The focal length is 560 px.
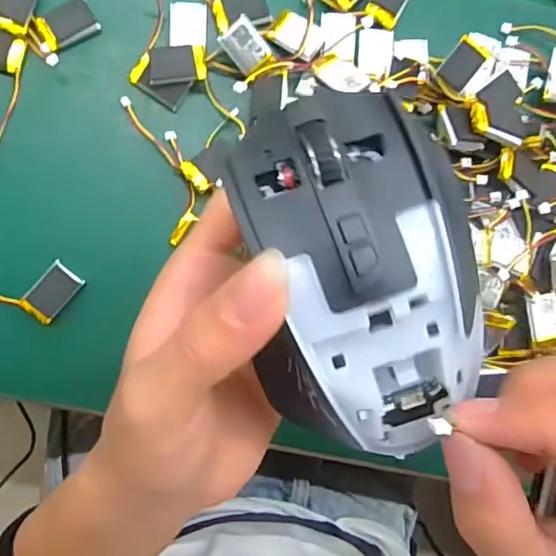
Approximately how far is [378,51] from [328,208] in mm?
214

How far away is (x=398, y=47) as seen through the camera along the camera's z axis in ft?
1.102

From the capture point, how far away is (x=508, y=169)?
31.6 centimetres

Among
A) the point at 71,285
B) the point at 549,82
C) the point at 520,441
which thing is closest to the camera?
the point at 520,441

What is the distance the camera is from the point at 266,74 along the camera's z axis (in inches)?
12.56

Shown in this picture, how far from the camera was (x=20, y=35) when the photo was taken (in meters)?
0.297

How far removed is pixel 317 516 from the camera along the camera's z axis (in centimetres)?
42.6

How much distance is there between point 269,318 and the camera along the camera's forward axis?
146 millimetres

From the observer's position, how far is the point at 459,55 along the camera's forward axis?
0.315 metres

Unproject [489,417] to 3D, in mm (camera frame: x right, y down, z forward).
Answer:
(60, 40, 164)

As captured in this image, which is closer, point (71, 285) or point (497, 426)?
point (497, 426)

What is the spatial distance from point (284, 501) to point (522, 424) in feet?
0.979

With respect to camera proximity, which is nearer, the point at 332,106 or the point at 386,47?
the point at 332,106

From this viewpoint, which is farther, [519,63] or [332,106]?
[519,63]

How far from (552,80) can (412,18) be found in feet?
0.390

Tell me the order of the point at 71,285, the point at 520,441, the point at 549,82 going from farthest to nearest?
1. the point at 549,82
2. the point at 71,285
3. the point at 520,441

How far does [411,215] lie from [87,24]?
0.241 metres

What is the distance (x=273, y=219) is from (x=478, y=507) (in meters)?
0.103

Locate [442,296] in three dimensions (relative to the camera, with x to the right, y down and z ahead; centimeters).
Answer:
(4.6, 0.5, 15.8)

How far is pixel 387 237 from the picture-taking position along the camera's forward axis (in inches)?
6.05

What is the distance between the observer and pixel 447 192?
0.159 metres

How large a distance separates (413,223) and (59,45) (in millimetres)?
246

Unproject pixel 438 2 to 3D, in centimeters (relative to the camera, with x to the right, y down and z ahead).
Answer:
(11.3, -19.7, 39.5)
